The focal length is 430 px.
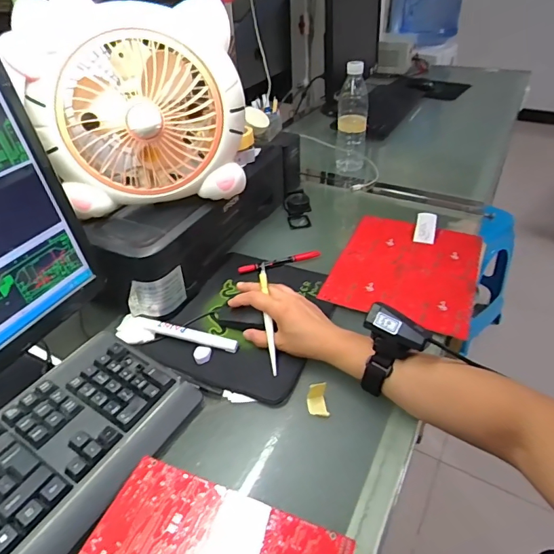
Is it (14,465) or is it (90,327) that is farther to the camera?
(90,327)

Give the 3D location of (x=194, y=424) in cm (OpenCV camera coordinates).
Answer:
(-9.0, 16.0, 47.4)

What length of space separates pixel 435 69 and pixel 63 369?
2031mm

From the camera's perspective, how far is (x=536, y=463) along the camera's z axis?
1.276 feet

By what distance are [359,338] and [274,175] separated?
0.40m

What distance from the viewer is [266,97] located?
1003 millimetres

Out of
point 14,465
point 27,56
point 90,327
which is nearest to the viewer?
point 14,465

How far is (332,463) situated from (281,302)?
0.19 meters

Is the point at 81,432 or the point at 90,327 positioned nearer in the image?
the point at 81,432

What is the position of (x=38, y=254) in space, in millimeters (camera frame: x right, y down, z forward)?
(-269, -25, 484)

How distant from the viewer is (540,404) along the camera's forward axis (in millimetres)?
401

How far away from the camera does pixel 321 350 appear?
518mm

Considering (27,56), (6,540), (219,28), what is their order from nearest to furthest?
(6,540) → (27,56) → (219,28)

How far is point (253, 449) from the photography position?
1.481 ft

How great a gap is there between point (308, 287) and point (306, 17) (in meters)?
1.48

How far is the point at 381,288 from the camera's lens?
65.0 cm

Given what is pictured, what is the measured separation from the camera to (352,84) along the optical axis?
875mm

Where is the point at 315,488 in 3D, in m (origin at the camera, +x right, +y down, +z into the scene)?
(0.038, 0.205, 0.424)

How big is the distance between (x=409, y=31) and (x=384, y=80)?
2.032ft

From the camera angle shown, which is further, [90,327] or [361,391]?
[90,327]

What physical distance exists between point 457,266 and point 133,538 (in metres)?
0.55

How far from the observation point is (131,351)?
524 mm

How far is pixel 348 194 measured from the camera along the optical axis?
1.05 m
